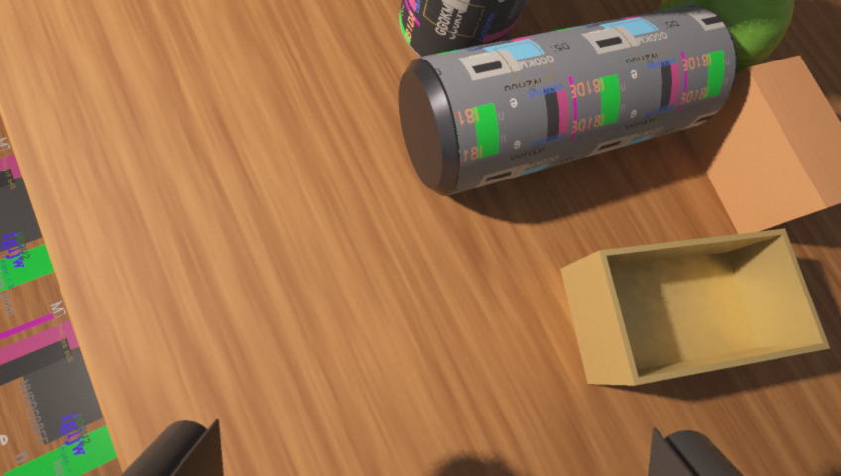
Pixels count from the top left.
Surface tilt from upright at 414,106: 0°
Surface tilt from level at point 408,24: 90°
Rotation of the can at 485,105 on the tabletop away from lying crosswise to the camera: 20°
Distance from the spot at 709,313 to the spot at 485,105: 14.1 centimetres
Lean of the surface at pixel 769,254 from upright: 0°
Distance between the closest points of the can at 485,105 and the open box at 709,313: 3.9 centimetres
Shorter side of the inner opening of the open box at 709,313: 4.4 centimetres
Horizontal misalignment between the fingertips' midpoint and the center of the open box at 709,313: 12.6 centimetres
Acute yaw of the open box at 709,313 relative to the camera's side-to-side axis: 9°
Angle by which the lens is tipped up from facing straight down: 19°
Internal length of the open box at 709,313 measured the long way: 8.1 centimetres
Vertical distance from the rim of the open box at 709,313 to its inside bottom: 2.9 centimetres
